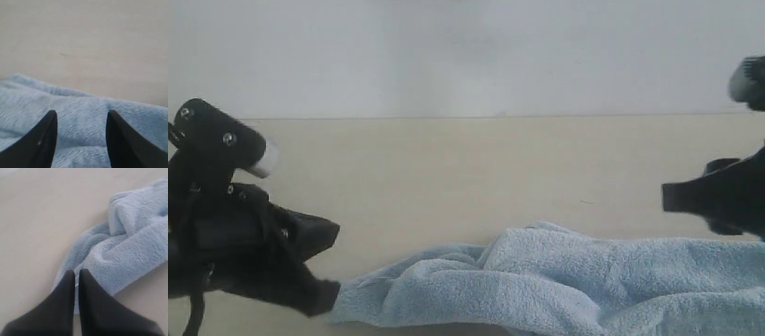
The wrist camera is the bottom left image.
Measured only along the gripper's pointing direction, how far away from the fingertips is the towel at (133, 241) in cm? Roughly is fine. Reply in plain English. 13 cm in the pointing direction.
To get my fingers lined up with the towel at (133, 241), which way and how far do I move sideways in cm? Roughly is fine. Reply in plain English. 8 cm to the right, roughly.
